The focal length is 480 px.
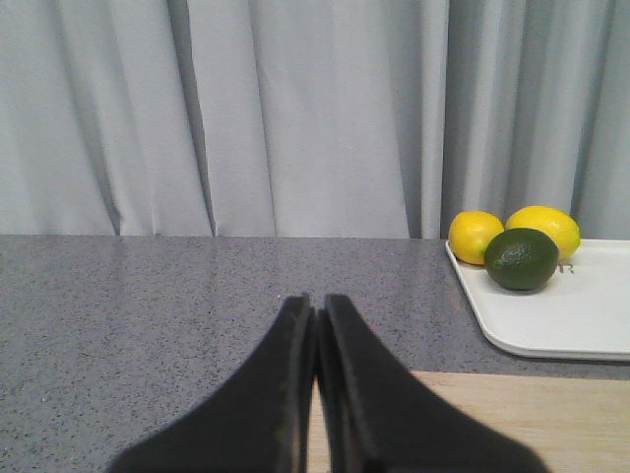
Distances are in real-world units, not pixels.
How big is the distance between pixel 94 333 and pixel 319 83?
0.39 metres

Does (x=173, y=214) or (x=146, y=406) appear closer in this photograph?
(x=146, y=406)

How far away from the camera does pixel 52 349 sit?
428 mm

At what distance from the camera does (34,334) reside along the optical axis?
45.2cm

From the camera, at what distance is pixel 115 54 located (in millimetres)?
617

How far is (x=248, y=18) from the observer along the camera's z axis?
60.0cm

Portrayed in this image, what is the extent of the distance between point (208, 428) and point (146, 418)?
12.63 inches

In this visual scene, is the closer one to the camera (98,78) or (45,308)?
(45,308)

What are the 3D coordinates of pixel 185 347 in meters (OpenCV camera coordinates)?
(-0.115, 0.117, 0.428)

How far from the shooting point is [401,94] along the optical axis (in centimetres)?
63.6

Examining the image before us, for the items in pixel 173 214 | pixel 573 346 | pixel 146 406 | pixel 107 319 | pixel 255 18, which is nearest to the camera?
pixel 146 406

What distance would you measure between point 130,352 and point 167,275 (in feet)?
0.51

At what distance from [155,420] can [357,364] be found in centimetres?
30.8

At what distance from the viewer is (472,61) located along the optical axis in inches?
25.11

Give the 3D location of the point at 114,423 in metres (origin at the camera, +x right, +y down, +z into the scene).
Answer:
(-0.141, 0.146, 0.341)

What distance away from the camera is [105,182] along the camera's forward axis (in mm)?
681

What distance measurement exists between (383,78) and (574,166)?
0.942 feet

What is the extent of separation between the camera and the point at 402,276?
0.56 metres

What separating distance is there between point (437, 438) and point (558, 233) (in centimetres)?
56.4

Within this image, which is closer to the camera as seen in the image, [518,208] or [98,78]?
[98,78]

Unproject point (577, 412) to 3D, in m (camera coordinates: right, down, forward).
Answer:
(0.175, 0.132, 0.326)

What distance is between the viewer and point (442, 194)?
2.272ft

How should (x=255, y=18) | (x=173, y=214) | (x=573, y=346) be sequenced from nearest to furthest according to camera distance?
1. (x=573, y=346)
2. (x=255, y=18)
3. (x=173, y=214)
